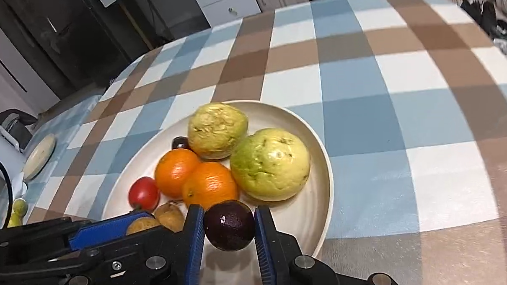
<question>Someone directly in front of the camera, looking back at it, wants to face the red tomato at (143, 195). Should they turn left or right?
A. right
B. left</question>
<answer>A.</answer>
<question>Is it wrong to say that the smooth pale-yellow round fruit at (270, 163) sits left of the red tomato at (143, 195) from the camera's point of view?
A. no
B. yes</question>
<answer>B.</answer>
